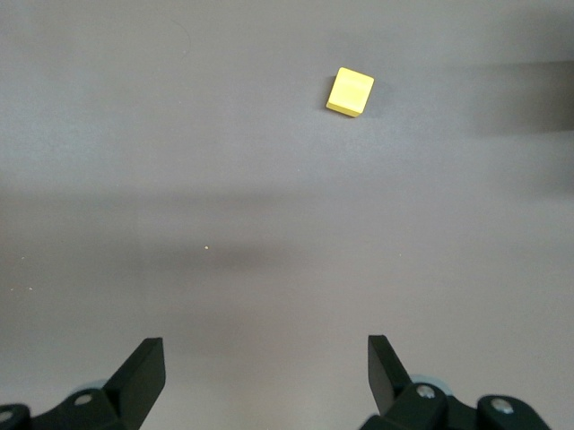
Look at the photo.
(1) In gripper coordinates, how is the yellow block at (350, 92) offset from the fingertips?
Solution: Right: 9.8 cm / up: 19.3 cm / forward: 33.7 cm
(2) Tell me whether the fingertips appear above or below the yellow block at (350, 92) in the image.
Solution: Below
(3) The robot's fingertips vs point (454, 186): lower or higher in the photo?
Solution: Lower
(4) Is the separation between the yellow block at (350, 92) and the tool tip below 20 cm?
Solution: No
